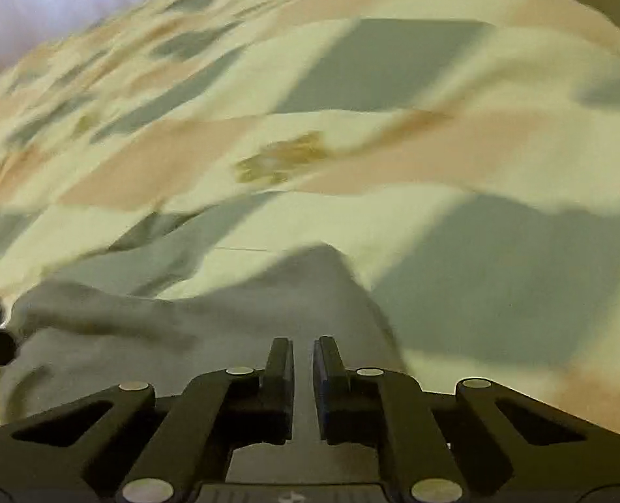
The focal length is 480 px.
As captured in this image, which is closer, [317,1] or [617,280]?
[617,280]

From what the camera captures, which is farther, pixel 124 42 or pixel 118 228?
pixel 124 42

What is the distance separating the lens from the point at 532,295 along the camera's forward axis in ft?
0.79

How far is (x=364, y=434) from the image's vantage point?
9.2cm

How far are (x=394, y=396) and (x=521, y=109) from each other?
34.9cm

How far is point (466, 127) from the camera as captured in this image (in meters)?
0.36

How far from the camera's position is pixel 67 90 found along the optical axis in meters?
0.73

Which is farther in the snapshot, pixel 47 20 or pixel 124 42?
pixel 47 20

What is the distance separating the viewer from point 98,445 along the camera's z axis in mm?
65

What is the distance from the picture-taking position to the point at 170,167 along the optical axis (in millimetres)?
450

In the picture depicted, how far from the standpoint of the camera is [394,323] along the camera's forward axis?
0.825 ft

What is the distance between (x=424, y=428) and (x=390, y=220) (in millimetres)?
237

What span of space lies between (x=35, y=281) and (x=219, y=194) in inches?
7.26

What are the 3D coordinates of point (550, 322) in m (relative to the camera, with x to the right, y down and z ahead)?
(0.123, 0.037, 0.226)

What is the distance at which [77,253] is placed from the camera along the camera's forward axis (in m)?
0.40

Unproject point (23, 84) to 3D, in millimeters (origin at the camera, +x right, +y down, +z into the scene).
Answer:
(-655, -380, 925)

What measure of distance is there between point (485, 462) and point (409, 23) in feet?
1.52
